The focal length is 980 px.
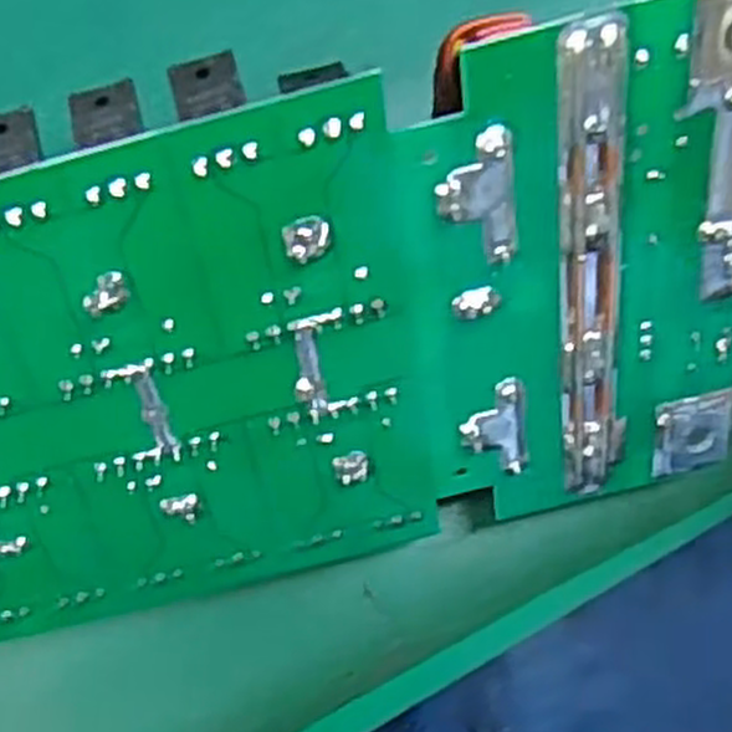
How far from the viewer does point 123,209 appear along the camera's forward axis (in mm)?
213

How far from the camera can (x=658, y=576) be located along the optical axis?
1.243 ft

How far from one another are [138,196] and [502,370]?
0.335 feet

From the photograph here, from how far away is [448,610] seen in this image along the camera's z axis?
0.307 meters

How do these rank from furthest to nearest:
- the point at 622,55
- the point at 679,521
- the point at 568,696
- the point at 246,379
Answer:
the point at 568,696
the point at 679,521
the point at 246,379
the point at 622,55

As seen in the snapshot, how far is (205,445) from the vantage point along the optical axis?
0.249 m

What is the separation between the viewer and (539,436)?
0.271m

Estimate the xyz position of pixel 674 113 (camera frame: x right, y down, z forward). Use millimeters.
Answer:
(64, -52, 230)

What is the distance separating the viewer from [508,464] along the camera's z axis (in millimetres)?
272

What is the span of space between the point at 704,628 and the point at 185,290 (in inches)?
10.70

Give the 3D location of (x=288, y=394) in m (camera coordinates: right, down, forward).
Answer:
(-0.020, 0.008, 0.247)

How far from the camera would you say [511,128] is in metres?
0.224

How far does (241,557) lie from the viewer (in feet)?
0.889

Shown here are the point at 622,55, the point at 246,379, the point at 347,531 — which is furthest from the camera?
the point at 347,531

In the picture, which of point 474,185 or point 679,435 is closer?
point 474,185

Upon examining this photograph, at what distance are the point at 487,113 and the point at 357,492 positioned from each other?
0.101 m

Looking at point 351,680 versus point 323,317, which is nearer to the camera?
point 323,317

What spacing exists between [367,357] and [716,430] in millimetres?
102

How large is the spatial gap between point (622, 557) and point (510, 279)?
0.393ft

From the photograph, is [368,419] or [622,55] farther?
[368,419]

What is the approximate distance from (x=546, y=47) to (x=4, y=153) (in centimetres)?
11.6

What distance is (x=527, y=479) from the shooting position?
0.910ft

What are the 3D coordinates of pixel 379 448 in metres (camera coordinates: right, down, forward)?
(0.003, 0.022, 0.261)
